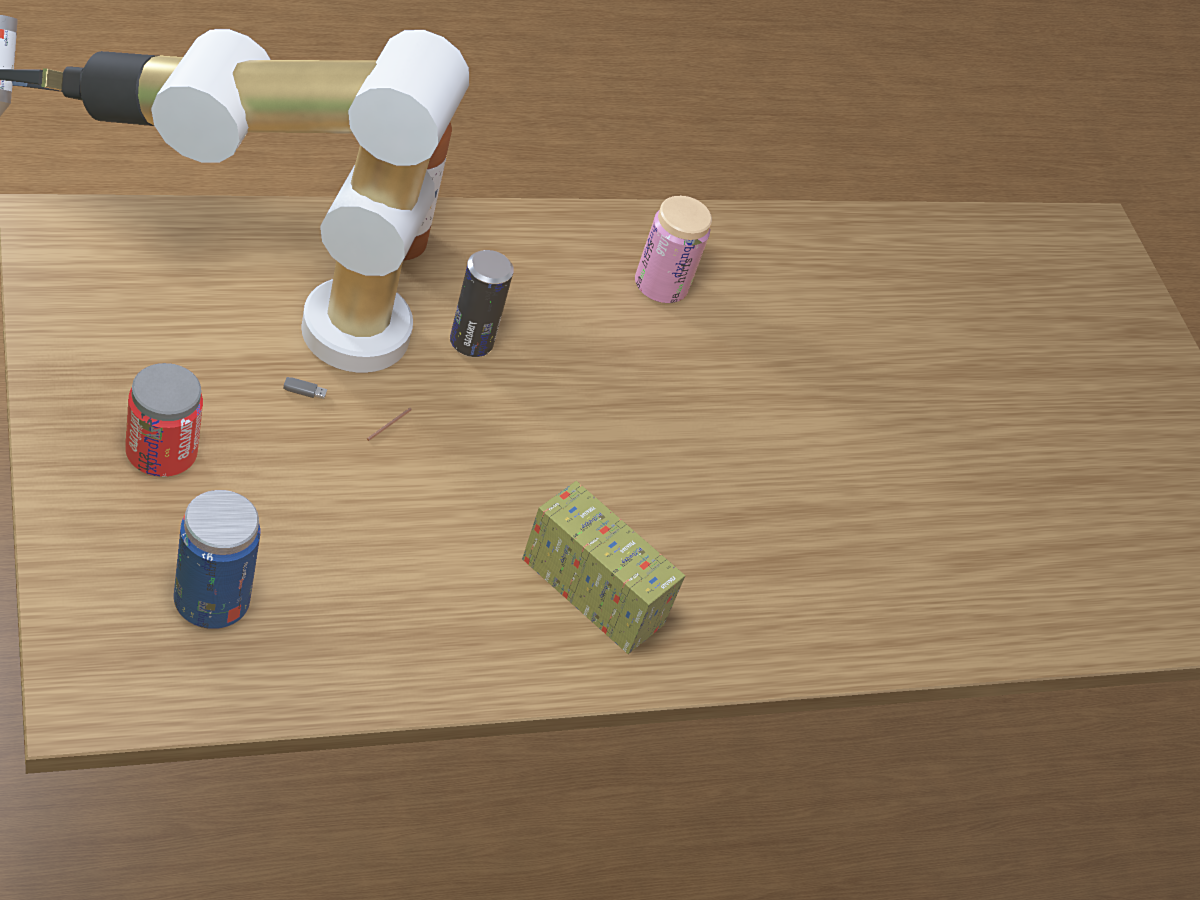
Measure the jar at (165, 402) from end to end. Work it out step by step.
Physical span ≈ 12.3 cm
Opposite edges: (160, 476), (168, 363)
Span in pixels = √((168 − 160)² + (476 − 363)²) = 113 px
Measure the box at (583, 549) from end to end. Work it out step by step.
Physical span ≈ 18.2 cm
Opposite edges: (538, 508), (664, 622)
Span in pixels = √((664 − 538)² + (622 − 508)²) = 170 px
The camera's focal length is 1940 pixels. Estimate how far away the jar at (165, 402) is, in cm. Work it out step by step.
Distance from the camera = focal length × physical span ÷ span in pixels = 1940 × 12.3 ÷ 113 = 211.2 cm
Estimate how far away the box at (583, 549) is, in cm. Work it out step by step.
Distance from the camera = focal length × physical span ÷ span in pixels = 1940 × 18.2 ÷ 170 = 207.7 cm
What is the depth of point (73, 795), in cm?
277.4
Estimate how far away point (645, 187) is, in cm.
389.3
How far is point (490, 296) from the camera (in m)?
2.21
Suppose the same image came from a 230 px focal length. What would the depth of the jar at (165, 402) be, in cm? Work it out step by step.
Distance from the camera = focal length × physical span ÷ span in pixels = 230 × 12.3 ÷ 113 = 25.0 cm
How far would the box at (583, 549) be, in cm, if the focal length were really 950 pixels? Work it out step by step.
Distance from the camera = focal length × physical span ÷ span in pixels = 950 × 18.2 ÷ 170 = 101.7 cm
